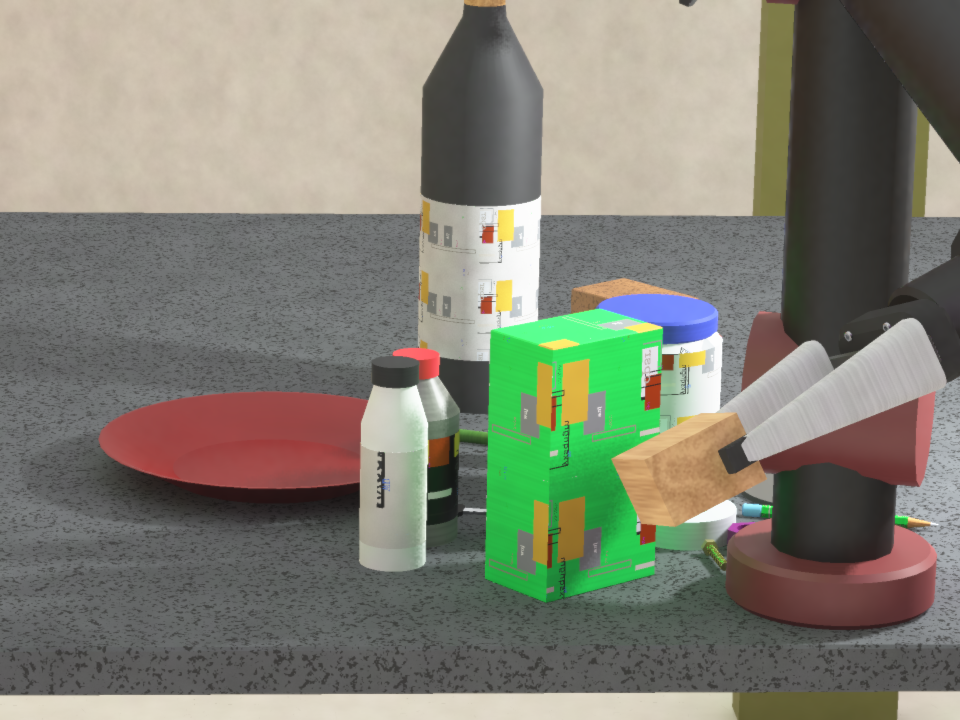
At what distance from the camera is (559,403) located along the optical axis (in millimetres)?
2160

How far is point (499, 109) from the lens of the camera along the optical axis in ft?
8.34

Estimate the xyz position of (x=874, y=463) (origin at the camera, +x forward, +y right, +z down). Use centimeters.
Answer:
(214.2, 23.7, 6.2)

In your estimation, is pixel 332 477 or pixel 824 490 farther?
pixel 332 477

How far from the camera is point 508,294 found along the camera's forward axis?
8.468ft

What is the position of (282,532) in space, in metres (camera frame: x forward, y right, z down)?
(2.316, -0.129, 0.112)

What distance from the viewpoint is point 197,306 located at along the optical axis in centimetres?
289.0

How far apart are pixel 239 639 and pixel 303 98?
4.10 m

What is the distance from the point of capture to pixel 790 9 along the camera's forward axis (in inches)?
151.25

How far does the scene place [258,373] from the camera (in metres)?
2.69

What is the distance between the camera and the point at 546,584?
218.6 centimetres

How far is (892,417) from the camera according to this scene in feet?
6.96

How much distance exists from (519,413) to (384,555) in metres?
0.14

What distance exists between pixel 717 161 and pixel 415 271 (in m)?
2.94

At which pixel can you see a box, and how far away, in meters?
(565, 451), 2.172 meters

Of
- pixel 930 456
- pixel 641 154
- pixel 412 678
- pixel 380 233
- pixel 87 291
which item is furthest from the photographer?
pixel 641 154

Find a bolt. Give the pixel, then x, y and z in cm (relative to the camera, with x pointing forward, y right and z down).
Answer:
(714, 553), at (227.0, 15.0, 12.3)

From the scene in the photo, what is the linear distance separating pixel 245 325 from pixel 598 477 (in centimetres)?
69.6

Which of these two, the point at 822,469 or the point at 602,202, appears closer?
the point at 822,469
